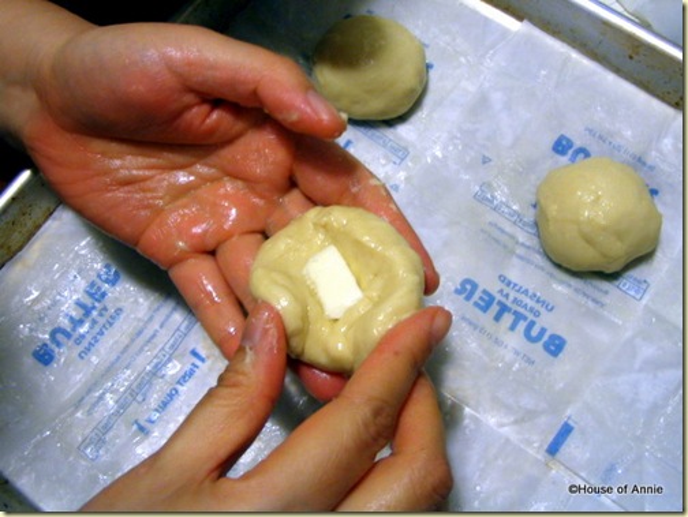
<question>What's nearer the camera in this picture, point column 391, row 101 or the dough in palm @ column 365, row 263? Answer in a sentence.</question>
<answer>The dough in palm @ column 365, row 263 is closest.</answer>
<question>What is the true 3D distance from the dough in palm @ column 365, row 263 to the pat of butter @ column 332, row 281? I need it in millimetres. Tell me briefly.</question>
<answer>16 millimeters or so.</answer>
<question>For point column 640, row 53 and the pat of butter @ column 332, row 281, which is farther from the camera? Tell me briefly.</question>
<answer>Farther: point column 640, row 53</answer>
